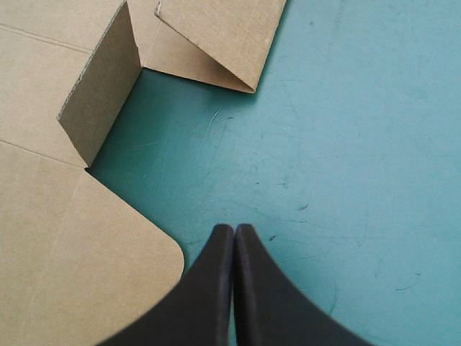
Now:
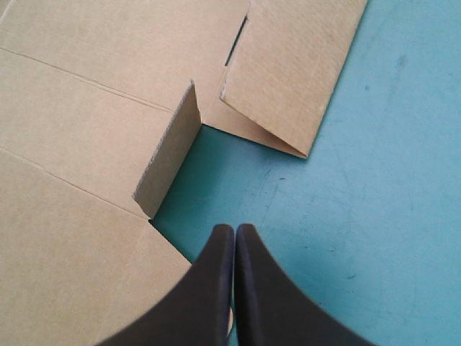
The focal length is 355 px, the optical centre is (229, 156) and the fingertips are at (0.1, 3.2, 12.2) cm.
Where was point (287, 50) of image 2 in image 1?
out of view
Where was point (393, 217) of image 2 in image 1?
[342, 145]
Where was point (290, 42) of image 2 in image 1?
out of view
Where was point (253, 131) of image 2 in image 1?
[198, 68]
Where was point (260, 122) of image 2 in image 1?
[202, 47]
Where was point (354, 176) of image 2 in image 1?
[303, 109]
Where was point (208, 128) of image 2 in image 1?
[149, 72]
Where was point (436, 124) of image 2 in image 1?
[379, 54]
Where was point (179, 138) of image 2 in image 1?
[113, 69]
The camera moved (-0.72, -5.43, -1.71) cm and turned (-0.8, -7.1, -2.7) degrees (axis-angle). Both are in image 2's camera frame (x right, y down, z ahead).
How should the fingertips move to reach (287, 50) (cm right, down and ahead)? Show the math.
Match in image 1: out of view, so can't triangulate
Depth: about 27.2 cm
Right of the camera = (x - centre x) * depth / focal length = (287 - 229) * 27.2 / 355 = 4.4 cm
Down from the camera = (y - centre y) * depth / focal length = (50 - 156) * 27.2 / 355 = -8.1 cm
From the fingertips = (right, down, depth) - fingertips = (4.4, -8.1, 27.2) - (0.1, 3.2, 12.2) = (4.3, -11.3, 15.0) cm
If I closed now, would that point be between the fingertips? no
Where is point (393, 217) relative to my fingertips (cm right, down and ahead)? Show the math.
Match in image 1: (342, 145)
Lens distortion: small
With the camera's turn undone = (342, 145) rotated by (0.8, 7.1, 2.7) degrees = (393, 146)
Parallax in y = 146 - 217 = -71 px
Pixels from centre = 146 - 156 = -10 px
Depth = (focal length * move down - pixels from centre * move ahead) / parallax = (355 * (-5.43) - (-10) * (-1.71)) / (-71) = (-1927.65 - 17.1) / (-71) = -1944.75 / (-71) = 27.4 cm
Right of the camera = (x - centre x) * depth / focal length = (393 - 229) * 27.4 / 355 = 12.7 cm
Down from the camera = (y - centre y) * depth / focal length = (217 - 156) * 27.4 / 355 = 4.7 cm
From the fingertips = (right, down, depth) - fingertips = (12.7, 4.7, 27.4) - (0.1, 3.2, 12.2) = (12.6, 1.5, 15.2) cm
If I closed now, would that point be between the fingertips? no
